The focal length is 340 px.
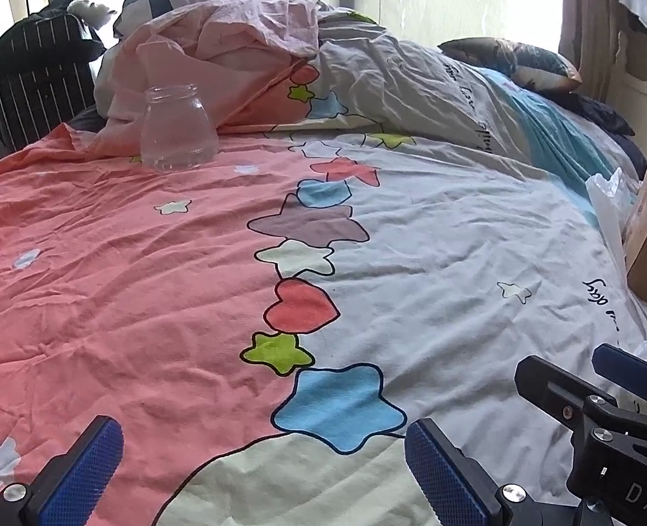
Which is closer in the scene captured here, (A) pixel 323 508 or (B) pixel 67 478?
(B) pixel 67 478

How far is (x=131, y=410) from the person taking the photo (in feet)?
0.495

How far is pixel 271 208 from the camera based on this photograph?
30.6 cm

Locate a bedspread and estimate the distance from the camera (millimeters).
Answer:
(81, 286), 212 millimeters

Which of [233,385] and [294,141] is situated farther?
[294,141]

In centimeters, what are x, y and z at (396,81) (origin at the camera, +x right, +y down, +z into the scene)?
(12.6, -29.4, 49.2)

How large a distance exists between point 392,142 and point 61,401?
48.0 cm

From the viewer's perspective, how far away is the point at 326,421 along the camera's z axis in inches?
6.39

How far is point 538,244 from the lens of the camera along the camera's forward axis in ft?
1.062

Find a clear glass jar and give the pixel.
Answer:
(179, 128)

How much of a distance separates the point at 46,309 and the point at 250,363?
0.165 meters

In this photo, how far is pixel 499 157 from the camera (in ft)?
1.589

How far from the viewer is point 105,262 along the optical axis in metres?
0.234

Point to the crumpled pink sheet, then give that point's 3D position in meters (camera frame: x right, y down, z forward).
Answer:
(221, 46), at (-0.130, -0.328, 0.421)

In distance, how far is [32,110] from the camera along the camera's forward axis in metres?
0.576

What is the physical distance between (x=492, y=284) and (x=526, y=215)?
17.9 centimetres

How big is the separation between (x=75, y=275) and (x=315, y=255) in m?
0.192

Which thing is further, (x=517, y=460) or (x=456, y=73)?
(x=456, y=73)

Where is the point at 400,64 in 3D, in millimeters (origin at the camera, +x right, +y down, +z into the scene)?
(141, -335, 499)

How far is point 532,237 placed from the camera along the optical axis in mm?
333
